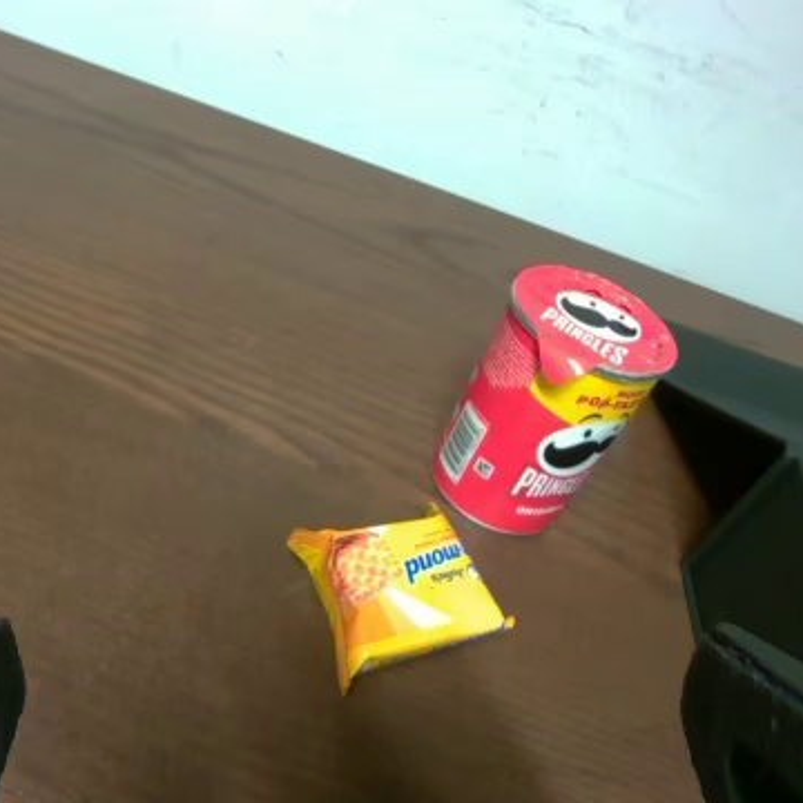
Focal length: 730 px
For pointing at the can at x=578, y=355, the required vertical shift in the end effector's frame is down.
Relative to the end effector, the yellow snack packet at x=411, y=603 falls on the right.
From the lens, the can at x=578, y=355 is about 10.7 inches away.
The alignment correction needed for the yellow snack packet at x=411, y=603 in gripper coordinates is 0.9 inches right and 4.1 inches down.
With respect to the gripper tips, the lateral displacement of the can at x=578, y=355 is 3.4 inches right.
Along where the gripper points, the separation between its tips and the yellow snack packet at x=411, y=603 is 5.1 inches.
